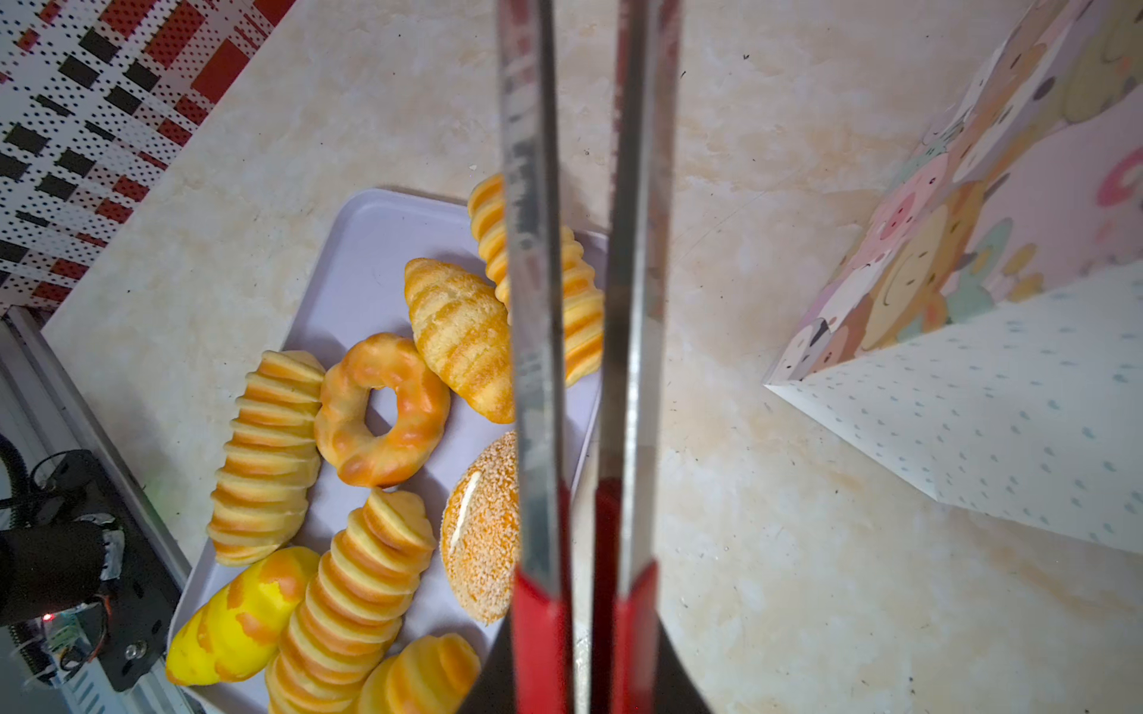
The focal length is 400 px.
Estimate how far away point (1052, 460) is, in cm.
12.0
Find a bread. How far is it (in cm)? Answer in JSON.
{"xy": [458, 316], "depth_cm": 26.1}
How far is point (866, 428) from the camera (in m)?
0.202
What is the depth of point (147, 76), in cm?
42.8
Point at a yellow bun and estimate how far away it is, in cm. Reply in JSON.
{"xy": [482, 511], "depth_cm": 22.7}
